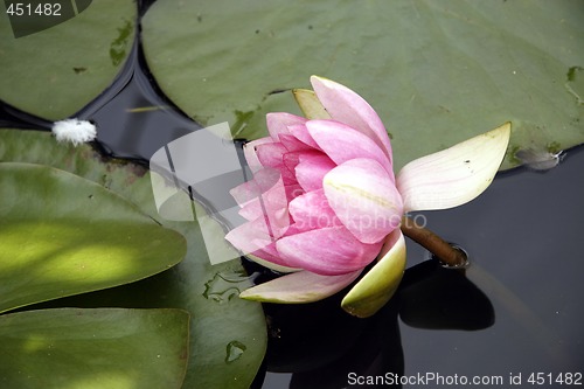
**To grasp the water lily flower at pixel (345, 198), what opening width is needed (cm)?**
12.0cm

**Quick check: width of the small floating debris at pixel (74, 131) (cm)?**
1.3cm

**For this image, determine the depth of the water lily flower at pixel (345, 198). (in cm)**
36.7cm

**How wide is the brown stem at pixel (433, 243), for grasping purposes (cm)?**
0.7cm

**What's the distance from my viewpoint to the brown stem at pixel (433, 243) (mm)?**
416mm

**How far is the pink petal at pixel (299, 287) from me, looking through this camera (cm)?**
40.0cm

